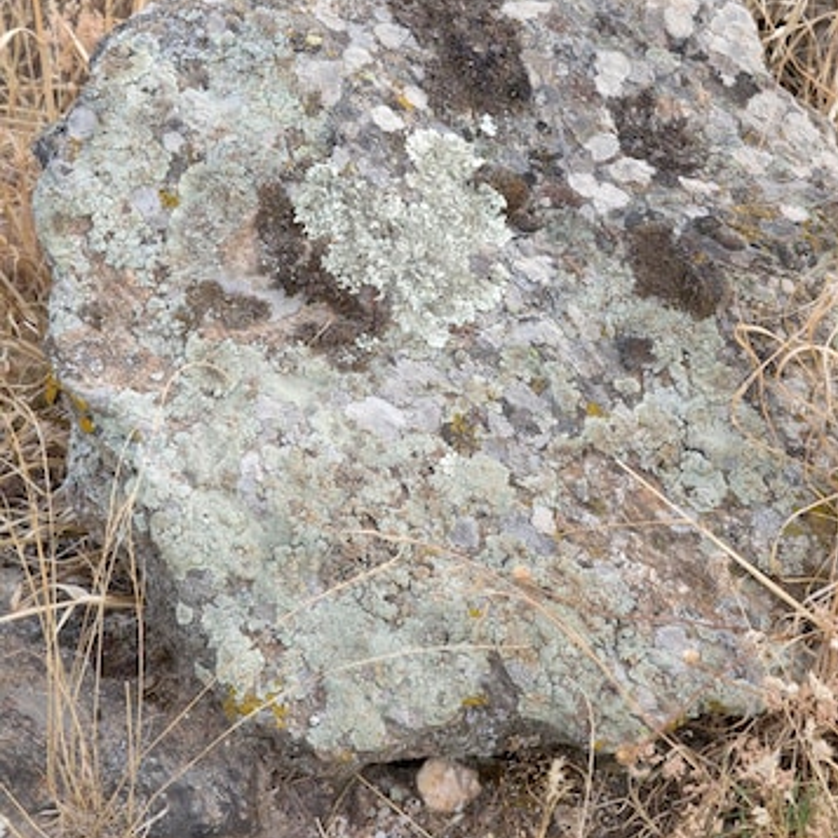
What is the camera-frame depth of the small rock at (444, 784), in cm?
198.4
